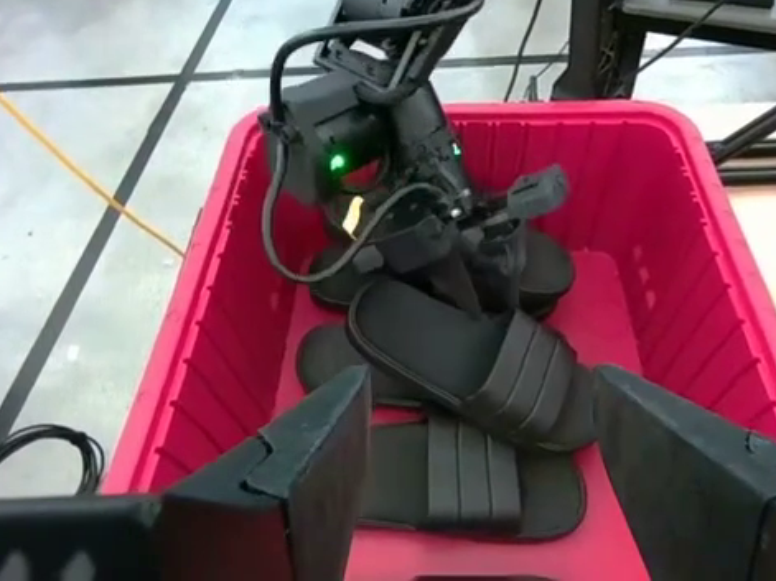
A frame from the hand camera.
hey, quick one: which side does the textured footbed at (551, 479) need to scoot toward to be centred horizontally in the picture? left
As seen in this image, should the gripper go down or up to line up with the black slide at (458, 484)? down
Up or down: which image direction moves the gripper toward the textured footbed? down
